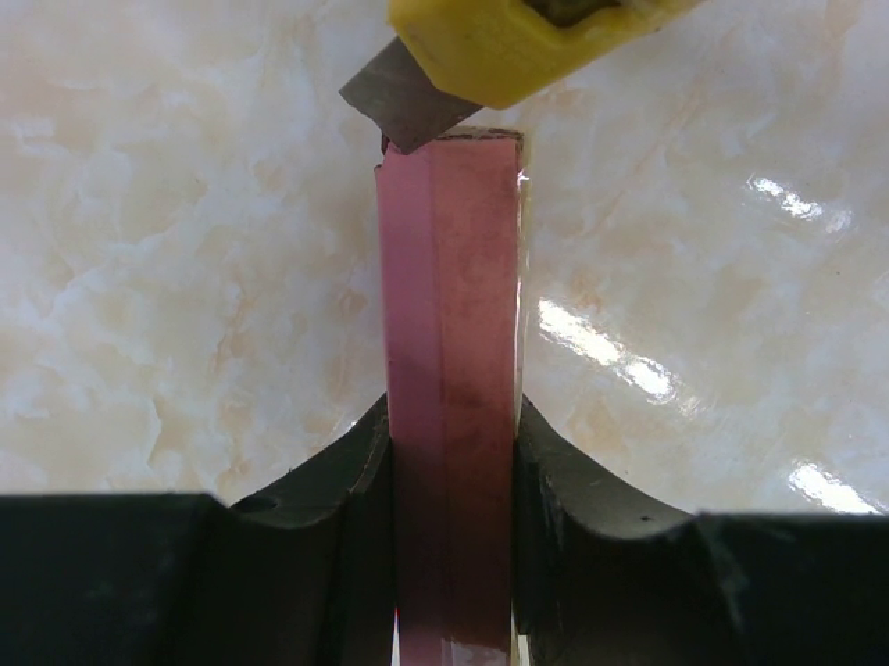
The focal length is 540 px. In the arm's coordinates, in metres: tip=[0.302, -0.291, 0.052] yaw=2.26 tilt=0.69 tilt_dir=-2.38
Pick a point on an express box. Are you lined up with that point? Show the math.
Express box: at (452, 347)
Where the gripper would land if lowered straight down: (455, 403)
Gap right in the image ~ 0.003 m
Gap up in the image ~ 0.026 m
Image right, in the arm's axes = (cos(yaw), sin(yaw)) = (cos(2.26), sin(2.26)) = (-0.636, 0.772)
Image up, in the arm's axes = (-sin(yaw), cos(yaw)) = (-0.772, -0.636)
Move = gap right * image right + gap up * image up = 0.003 * (-0.636, 0.772) + 0.026 * (-0.772, -0.636) = (-0.022, -0.014) m
New position = tip + move = (0.302, -0.291) + (-0.022, -0.014) = (0.280, -0.305) m
Distance to move = sqrt((-0.022)**2 + (-0.014)**2) = 0.026 m
Lined up (within 0.02 m)? 0.026 >= 0.02, so no
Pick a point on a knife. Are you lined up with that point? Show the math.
Knife: at (536, 39)
Where the gripper would land if lowered straight down: (455, 403)
Gap right in the image ~ 0.016 m
Gap up in the image ~ 0.068 m
Image right, in the arm's axes = (cos(yaw), sin(yaw)) = (cos(2.26), sin(2.26)) = (-0.636, 0.772)
Image up, in the arm's axes = (-sin(yaw), cos(yaw)) = (-0.772, -0.636)
Move = gap right * image right + gap up * image up = 0.016 * (-0.636, 0.772) + 0.068 * (-0.772, -0.636) = (-0.063, -0.031) m
New position = tip + move = (0.302, -0.291) + (-0.063, -0.031) = (0.239, -0.322) m
Distance to move = sqrt((-0.063)**2 + (-0.031)**2) = 0.070 m
Lined up (within 0.02 m)? 0.070 >= 0.02, so no
